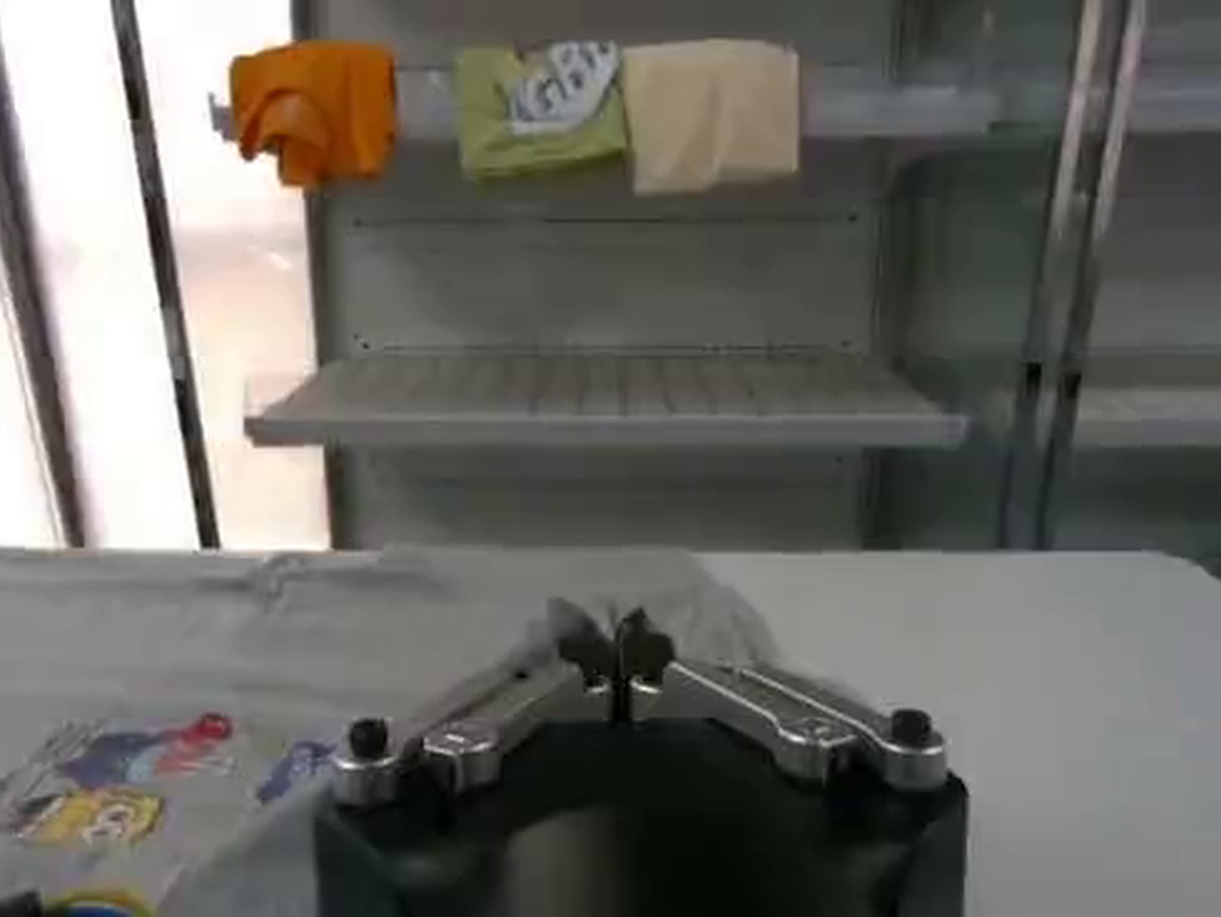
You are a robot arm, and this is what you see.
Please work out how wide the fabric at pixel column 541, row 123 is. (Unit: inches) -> 7.2 in
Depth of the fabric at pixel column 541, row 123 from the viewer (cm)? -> 91.3 cm
